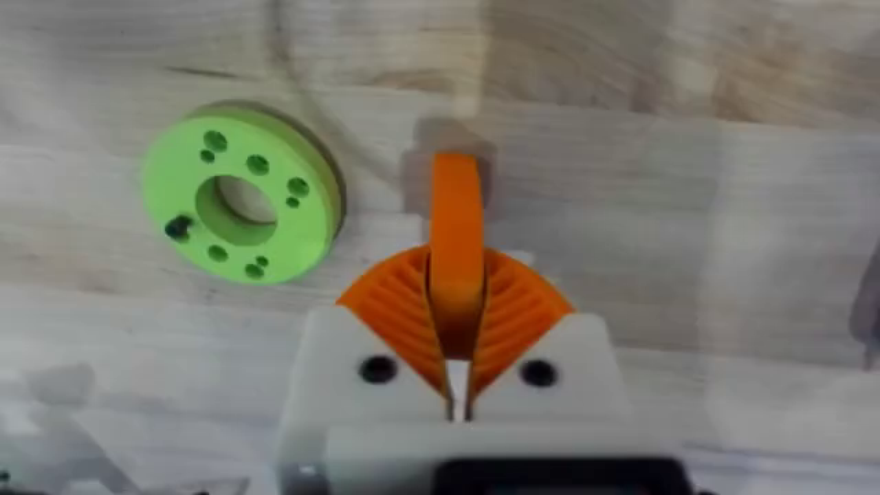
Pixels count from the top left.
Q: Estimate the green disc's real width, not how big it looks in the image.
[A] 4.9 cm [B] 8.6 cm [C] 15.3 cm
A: [B] 8.6 cm
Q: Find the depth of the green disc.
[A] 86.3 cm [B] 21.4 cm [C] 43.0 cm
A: [B] 21.4 cm
